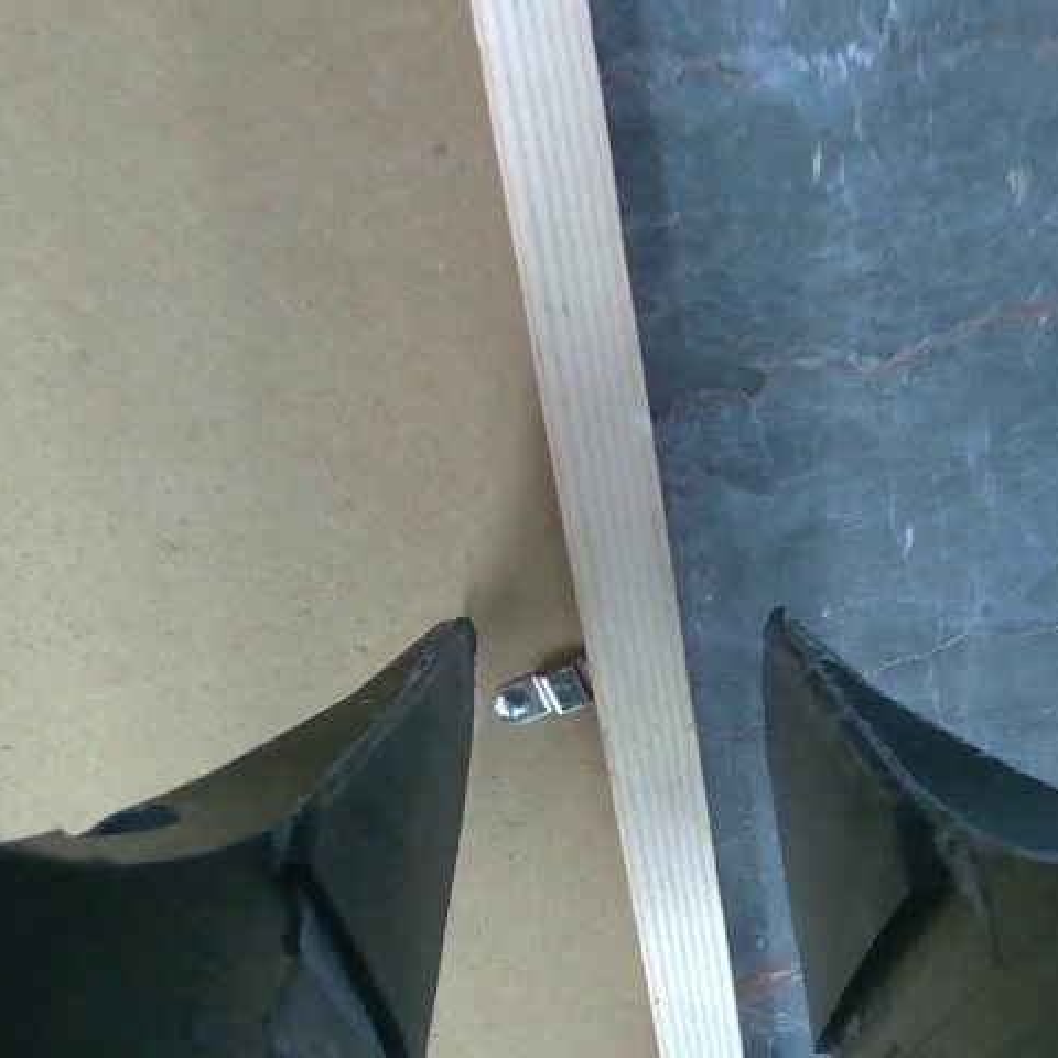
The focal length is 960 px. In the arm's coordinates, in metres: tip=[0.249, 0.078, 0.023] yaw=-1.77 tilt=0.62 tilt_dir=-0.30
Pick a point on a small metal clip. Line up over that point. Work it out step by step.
Small metal clip: at (552, 693)
Where the gripper would land: (613, 613)
Gap right in the picture ≈ -0.010 m
Gap up in the picture ≈ -0.015 m
Picture right, in the arm's axes = (cos(yaw), sin(yaw)) = (cos(-1.77), sin(-1.77)) = (-0.198, -0.980)
Picture up, in the arm's axes = (-sin(yaw), cos(yaw)) = (0.980, -0.198)
Move = gap right × picture right + gap up × picture up = -0.010 × (-0.198, -0.980) + (-0.015) × (0.980, -0.198) = (-0.013, 0.013) m
Goal = tip + move = (0.249, 0.078) + (-0.013, 0.013) = (0.236, 0.091) m
Distance to move = √((-0.013)² + 0.013²) = 0.018 m
Lined up to begin with (within 0.02 m)? 0.018 < 0.02, so yes
